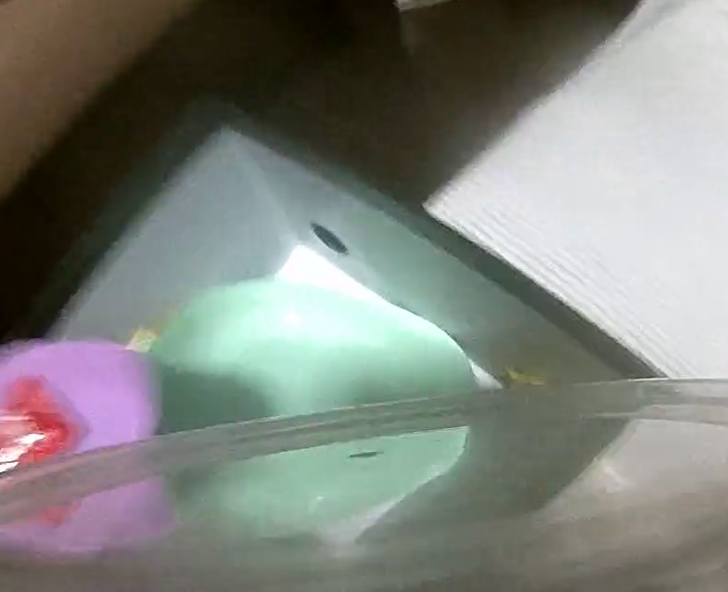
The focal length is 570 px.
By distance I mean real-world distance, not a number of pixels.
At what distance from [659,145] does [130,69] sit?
50.0 centimetres

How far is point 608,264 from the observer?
269mm

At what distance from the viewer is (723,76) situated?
301mm

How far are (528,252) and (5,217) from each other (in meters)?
0.517

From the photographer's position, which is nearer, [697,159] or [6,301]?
[697,159]

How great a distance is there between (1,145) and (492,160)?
1.488 feet

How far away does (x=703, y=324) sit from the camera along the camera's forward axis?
24.8 cm

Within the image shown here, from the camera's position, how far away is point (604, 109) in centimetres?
30.6

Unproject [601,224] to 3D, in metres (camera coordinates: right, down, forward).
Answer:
(0.121, -0.042, 0.278)

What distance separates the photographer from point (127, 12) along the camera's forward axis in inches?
19.26

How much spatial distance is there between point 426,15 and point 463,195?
76.8 cm

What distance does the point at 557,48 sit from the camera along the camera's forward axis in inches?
33.42

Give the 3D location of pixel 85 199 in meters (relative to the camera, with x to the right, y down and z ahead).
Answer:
(-0.317, -0.125, 0.600)

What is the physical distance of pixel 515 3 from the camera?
902mm

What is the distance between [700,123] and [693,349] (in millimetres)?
146

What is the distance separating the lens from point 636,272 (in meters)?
0.265

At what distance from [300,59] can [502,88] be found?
0.309 meters

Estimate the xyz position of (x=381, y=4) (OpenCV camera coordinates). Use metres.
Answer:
(0.019, -0.439, 0.774)

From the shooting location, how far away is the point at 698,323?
0.249 m
